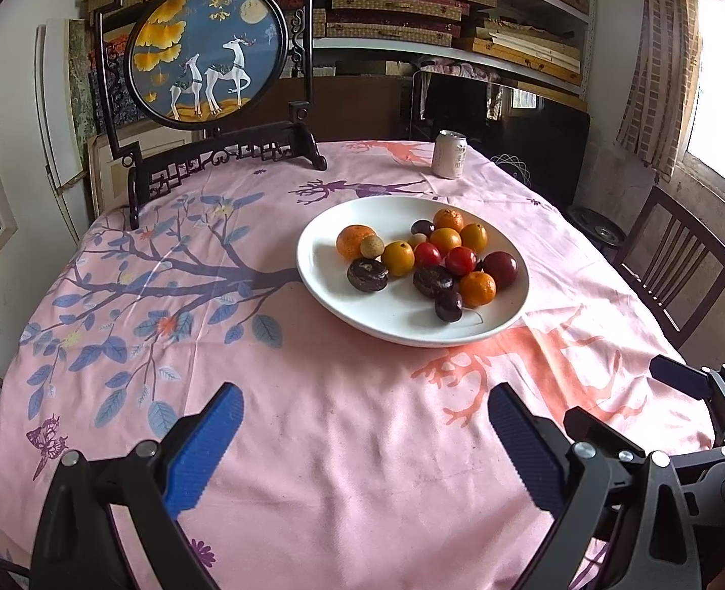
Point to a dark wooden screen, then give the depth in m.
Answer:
[208, 51], 0.365 m

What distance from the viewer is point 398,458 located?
19.9 cm

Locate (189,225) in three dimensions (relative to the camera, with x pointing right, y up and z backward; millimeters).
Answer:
(-263, 106, -414)

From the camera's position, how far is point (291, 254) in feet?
1.176

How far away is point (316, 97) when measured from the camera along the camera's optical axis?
1.054 m

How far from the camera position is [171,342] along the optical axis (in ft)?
0.845

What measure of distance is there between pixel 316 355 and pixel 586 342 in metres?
0.284

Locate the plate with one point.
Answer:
(395, 325)

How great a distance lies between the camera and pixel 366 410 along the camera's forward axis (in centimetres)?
22.8

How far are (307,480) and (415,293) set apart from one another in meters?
0.204

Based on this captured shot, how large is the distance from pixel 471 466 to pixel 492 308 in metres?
0.164

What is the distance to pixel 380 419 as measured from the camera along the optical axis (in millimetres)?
222

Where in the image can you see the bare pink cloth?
[344,462]

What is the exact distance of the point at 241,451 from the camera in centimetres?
19.3

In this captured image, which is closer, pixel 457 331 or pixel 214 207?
pixel 457 331

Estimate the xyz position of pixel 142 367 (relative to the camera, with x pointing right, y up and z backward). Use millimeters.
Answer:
(-207, -68, -234)

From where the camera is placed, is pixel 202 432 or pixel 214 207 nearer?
pixel 202 432

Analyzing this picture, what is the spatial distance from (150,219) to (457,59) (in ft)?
4.379

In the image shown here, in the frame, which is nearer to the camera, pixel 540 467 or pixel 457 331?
pixel 540 467

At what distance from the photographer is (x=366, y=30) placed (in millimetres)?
911
